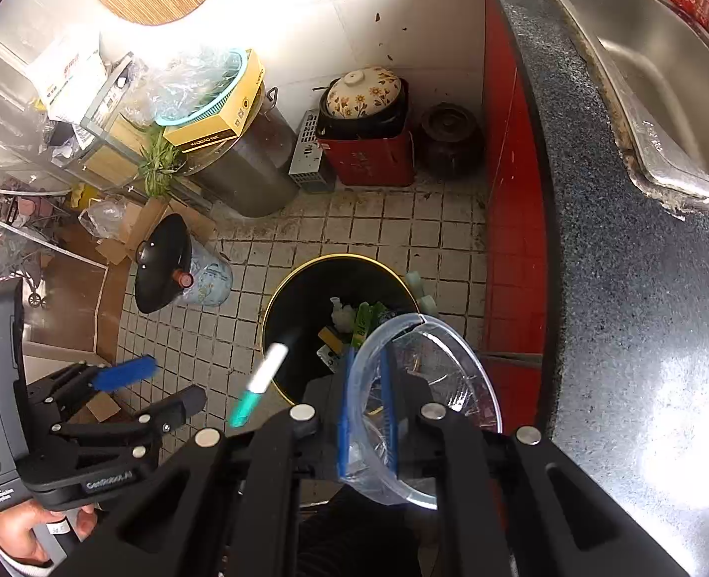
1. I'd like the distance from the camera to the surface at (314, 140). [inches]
37.1
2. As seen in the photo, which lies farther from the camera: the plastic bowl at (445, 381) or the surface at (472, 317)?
surface at (472, 317)
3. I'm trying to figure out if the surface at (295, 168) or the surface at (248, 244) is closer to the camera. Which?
surface at (295, 168)
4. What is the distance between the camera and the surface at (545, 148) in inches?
5.5
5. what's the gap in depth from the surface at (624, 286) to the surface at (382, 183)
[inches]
34.0
